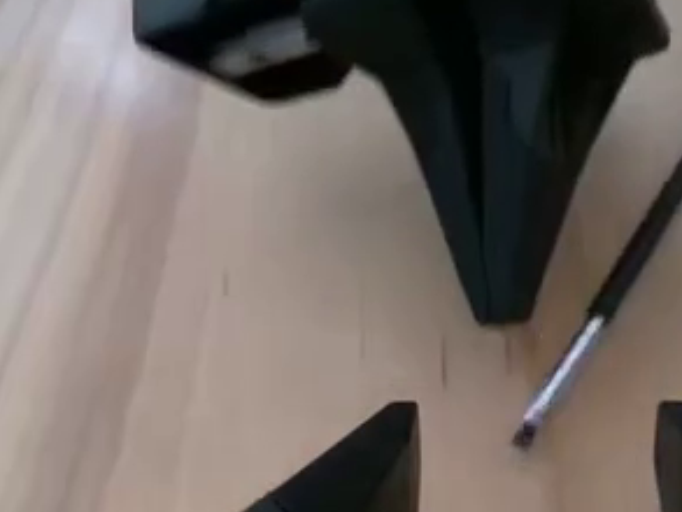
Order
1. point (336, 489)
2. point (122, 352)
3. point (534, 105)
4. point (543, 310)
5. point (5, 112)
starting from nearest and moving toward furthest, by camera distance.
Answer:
1. point (336, 489)
2. point (534, 105)
3. point (543, 310)
4. point (122, 352)
5. point (5, 112)

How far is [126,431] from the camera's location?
0.706 feet

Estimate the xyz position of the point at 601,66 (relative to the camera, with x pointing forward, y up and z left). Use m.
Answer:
(0.173, 0.045, -0.062)

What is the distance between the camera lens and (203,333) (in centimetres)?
22.9

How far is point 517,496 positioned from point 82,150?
0.765 ft

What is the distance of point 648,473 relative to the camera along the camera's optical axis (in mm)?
149

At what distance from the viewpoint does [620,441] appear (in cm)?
15.6

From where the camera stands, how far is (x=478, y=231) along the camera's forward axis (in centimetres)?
15.9

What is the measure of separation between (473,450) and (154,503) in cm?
8.3

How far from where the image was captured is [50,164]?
32.3 centimetres

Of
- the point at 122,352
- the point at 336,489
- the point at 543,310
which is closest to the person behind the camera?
the point at 336,489

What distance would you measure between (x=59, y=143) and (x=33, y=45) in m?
0.096

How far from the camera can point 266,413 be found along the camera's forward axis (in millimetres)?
200

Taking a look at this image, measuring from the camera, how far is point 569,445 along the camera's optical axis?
16.1 centimetres

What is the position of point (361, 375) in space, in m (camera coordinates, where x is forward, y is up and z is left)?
(0.196, -0.031, -0.006)

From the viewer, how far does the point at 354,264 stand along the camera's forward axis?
0.731 ft

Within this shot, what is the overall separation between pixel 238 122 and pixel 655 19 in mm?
170

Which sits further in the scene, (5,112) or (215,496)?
(5,112)

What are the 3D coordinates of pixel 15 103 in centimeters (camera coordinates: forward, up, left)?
(36.8, 6.6, 14.1)

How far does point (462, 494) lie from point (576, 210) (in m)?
0.086

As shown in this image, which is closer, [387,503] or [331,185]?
[387,503]

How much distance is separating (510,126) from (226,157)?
0.148 metres

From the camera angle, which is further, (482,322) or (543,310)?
(543,310)
